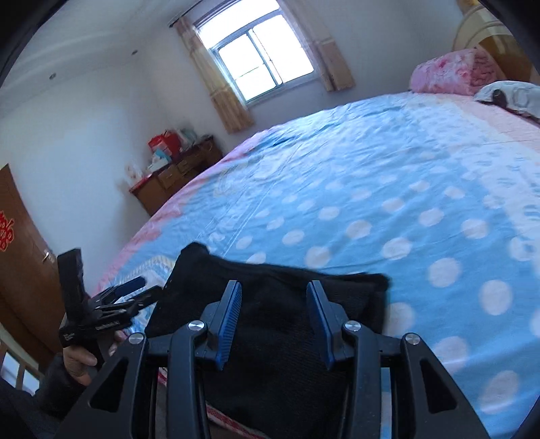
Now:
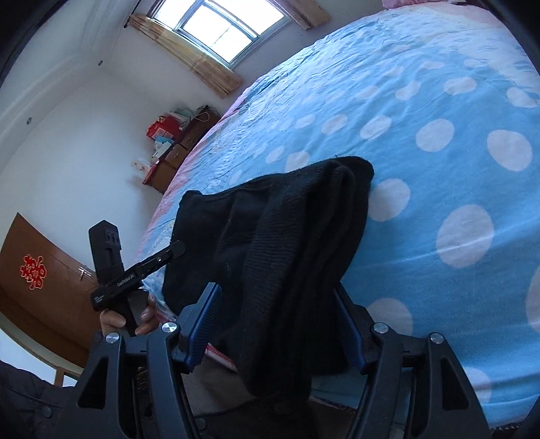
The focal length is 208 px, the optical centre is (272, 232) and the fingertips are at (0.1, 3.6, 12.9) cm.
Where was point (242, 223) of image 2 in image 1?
[273, 312]
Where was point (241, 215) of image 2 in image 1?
[274, 305]
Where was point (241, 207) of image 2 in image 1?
[275, 298]
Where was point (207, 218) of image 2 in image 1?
[218, 286]
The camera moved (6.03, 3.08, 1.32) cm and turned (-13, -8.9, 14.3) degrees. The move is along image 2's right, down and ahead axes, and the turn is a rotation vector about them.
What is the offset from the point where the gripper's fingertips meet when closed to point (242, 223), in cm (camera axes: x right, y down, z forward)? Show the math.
Same point in image 1: (273, 312)
Lens distortion: small
Without the rotation = (273, 312) rotated by (13, 8.9, -14.3) degrees = (318, 256)
Disparity in x = 318 - 242 = 76 px
Pixels from centre = 318 - 272 = 46 px
Depth = (focal length × move right - pixels from centre × move ahead) / disparity = (208 × 6.03 - 46 × 1.32) / 76 = (1254.24 - 60.72) / 76 = 1193.52 / 76 = 15.7 cm
Right of the camera = (x - centre x) × depth / focal length = (242 - 272) × 15.7 / 208 = -2.3 cm
Down from the camera = (y - centre y) × depth / focal length = (223 - 232) × 15.7 / 208 = -0.7 cm
Offset = (right, down, depth) - fingertips = (-2.3, -0.7, 15.7) - (0.1, 3.6, 12.9) = (-2.4, -4.3, 2.8) cm
Between the fingers? no
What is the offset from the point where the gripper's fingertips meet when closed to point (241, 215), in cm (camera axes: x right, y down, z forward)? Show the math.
Same point in image 1: (274, 305)
Lens distortion: small
Without the rotation = (274, 305) rotated by (13, 8.9, -14.3) degrees = (317, 250)
Disparity in x = 317 - 241 = 76 px
Pixels from centre = 317 - 272 = 45 px
Depth = (focal length × move right - pixels from centre × move ahead) / disparity = (208 × 6.03 - 45 × 1.32) / 76 = (1254.24 - 59.4) / 76 = 1194.84 / 76 = 15.7 cm
Right of the camera = (x - centre x) × depth / focal length = (241 - 272) × 15.7 / 208 = -2.3 cm
Down from the camera = (y - centre y) × depth / focal length = (215 - 232) × 15.7 / 208 = -1.3 cm
Offset = (right, down, depth) - fingertips = (-2.3, -1.3, 15.7) - (0.1, 3.6, 12.9) = (-2.4, -4.9, 2.8) cm
Between the fingers? no
